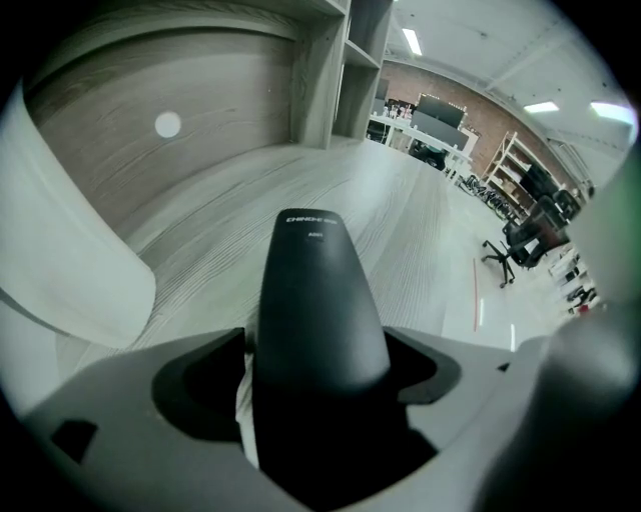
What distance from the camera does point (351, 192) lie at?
0.709 ft

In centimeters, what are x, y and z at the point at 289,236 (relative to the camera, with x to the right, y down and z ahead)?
(-2.4, -1.6, 11.9)

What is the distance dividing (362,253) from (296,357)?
109 millimetres

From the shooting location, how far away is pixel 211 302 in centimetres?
10.2

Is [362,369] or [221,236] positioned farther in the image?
[221,236]

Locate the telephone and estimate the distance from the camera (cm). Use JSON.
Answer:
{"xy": [314, 280], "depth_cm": 10.4}

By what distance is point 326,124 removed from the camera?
0.286 metres

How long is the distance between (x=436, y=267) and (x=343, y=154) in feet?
1.070

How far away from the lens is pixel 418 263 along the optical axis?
0.149m

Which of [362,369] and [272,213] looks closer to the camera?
[362,369]

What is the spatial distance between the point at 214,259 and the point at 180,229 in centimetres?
7.9

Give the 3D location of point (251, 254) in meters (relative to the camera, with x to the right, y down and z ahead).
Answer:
(-0.063, -0.002, 0.133)

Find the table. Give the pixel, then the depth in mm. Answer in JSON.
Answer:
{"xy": [231, 210], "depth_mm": 168}

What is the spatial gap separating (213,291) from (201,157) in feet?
0.954

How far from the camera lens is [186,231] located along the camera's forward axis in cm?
14.1

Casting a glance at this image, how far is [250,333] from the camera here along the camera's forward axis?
10.5cm

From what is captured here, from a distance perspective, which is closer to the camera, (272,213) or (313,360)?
(313,360)

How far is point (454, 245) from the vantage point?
17.8 centimetres

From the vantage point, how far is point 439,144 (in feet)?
4.508
